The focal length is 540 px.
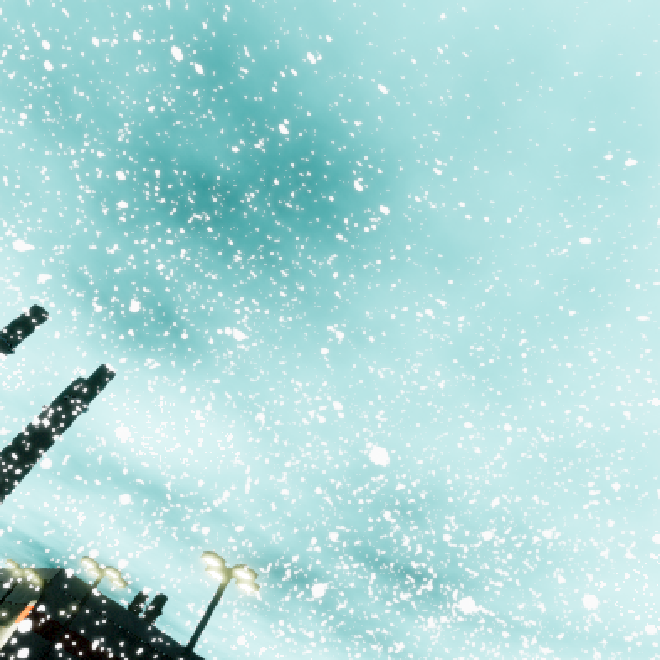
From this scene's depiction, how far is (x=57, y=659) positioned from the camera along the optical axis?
114 feet

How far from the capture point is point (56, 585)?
35.5 meters

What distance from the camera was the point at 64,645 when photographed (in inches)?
1382

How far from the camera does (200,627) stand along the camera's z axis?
18.6 m

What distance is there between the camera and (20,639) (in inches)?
1325
